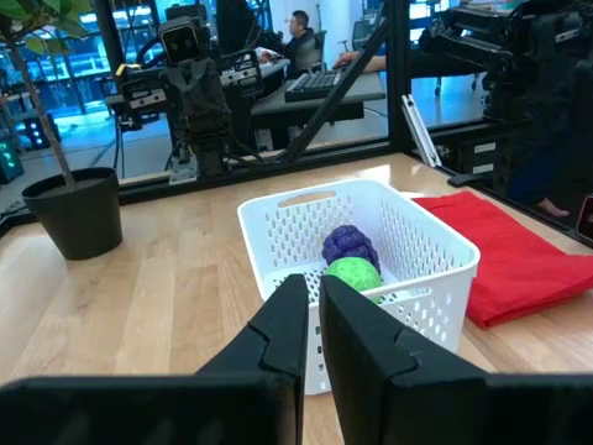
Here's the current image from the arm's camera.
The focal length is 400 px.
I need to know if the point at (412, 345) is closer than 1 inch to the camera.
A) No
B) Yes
A
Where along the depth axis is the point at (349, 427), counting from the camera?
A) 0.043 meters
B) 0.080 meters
B
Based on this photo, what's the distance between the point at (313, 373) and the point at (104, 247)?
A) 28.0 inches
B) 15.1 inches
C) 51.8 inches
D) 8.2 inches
B
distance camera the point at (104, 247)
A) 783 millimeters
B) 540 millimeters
B
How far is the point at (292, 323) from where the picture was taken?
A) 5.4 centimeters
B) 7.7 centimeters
B
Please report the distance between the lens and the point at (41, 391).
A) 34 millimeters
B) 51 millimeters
A
